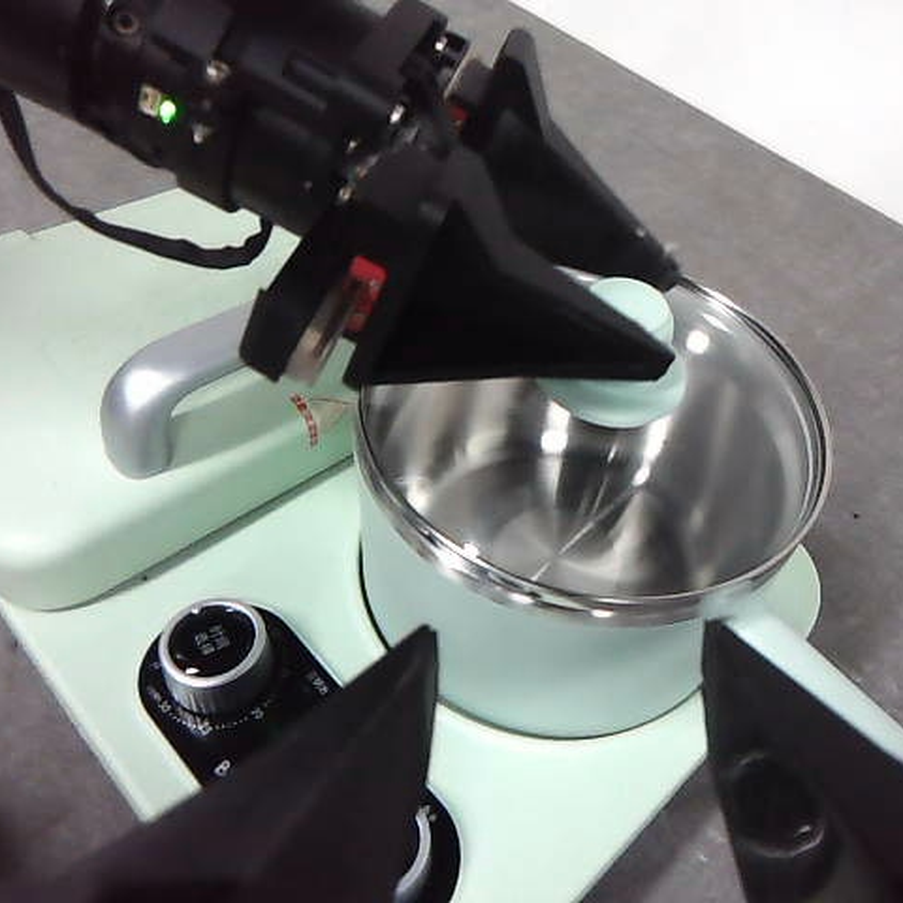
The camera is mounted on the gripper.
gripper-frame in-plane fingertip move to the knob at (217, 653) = left 0.115 metres, then down 0.090 metres
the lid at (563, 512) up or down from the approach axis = down
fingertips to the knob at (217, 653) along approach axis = 0.130 metres
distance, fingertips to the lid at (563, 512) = 0.199 metres
